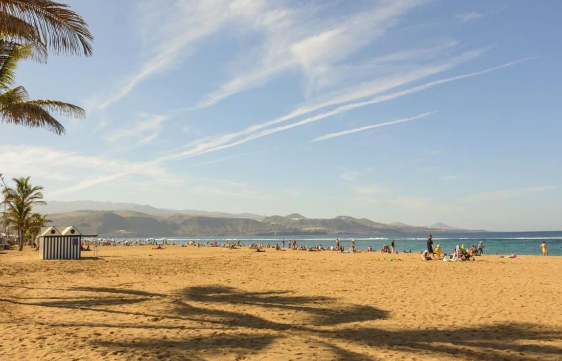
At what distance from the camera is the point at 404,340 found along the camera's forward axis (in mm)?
8572

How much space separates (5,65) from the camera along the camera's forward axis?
14.3 meters

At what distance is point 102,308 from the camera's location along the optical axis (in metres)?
11.2

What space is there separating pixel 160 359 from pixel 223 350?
1032 millimetres

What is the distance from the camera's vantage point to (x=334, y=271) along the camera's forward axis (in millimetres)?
23052

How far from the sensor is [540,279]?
20.1 meters

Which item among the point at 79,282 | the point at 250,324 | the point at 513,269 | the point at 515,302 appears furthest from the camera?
the point at 513,269

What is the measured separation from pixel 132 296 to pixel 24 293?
10.5ft

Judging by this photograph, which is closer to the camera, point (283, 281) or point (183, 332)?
point (183, 332)

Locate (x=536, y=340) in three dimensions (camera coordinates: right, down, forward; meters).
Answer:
(4.05, 2.57, 8.86)

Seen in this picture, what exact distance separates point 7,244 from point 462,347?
58986 millimetres

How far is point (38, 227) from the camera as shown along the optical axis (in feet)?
210

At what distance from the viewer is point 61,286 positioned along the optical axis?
15086 millimetres

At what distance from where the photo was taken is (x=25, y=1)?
8.67m

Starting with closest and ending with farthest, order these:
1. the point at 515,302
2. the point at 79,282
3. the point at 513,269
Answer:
the point at 515,302, the point at 79,282, the point at 513,269

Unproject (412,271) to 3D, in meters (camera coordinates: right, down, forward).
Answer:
(5.56, 3.95, 22.92)

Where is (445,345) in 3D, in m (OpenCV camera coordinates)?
(2.48, 2.56, 8.29)

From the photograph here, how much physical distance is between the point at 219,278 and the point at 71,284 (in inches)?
218

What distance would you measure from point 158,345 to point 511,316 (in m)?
7.51

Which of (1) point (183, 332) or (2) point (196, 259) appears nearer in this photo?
(1) point (183, 332)

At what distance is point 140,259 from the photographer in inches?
1311

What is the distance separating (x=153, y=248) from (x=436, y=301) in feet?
183

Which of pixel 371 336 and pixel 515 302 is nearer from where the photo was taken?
pixel 371 336
